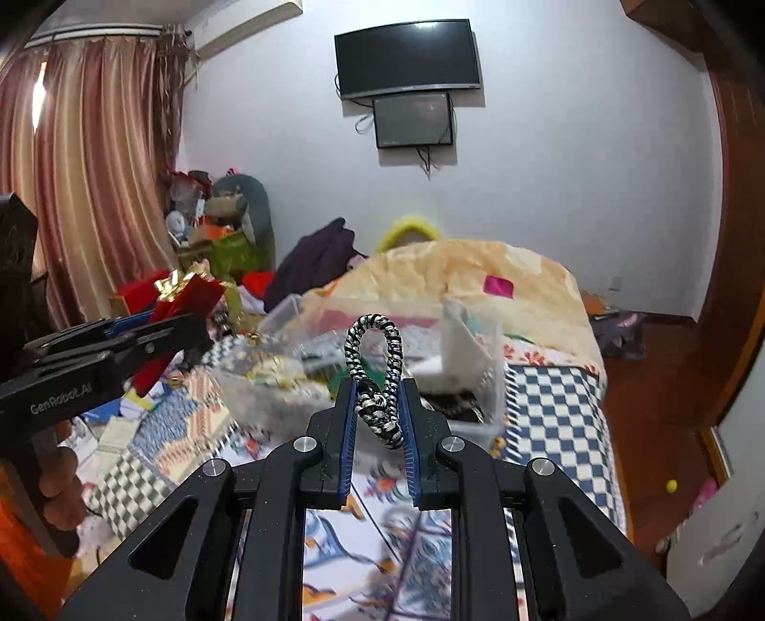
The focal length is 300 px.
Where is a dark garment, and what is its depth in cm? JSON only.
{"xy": [320, 257], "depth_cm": 97.7}
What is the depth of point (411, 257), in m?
0.877
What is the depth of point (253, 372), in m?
0.292
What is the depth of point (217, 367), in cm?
25.8
